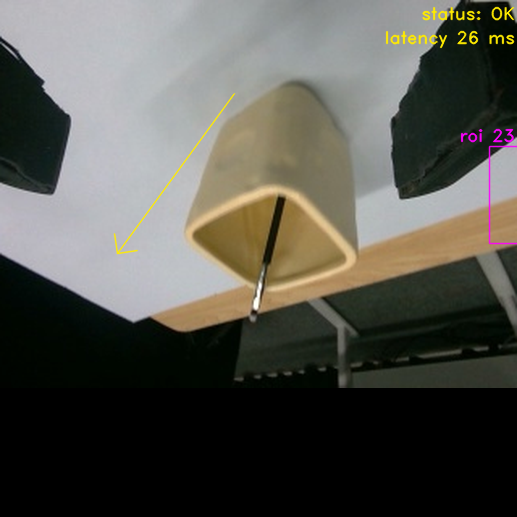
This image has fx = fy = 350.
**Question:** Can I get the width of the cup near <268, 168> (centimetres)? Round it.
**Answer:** 12

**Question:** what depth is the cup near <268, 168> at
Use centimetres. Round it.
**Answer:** 18

